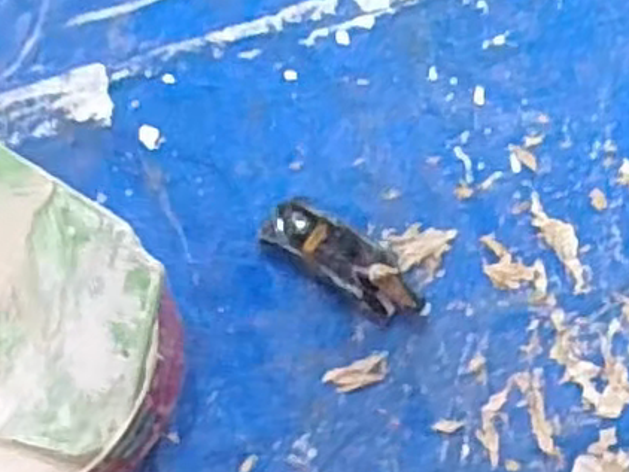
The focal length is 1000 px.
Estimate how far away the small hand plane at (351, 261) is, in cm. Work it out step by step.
Opposite edges: (270, 214), (423, 309)
Actual size ≈ 10.3 cm
Apparent size = sqrt((423 - 270)^2 + (309 - 214)^2) = 180 px
Distance from the camera = focal length * actual size / apparent size = 1000 * 10.3 / 180 = 57.2 cm
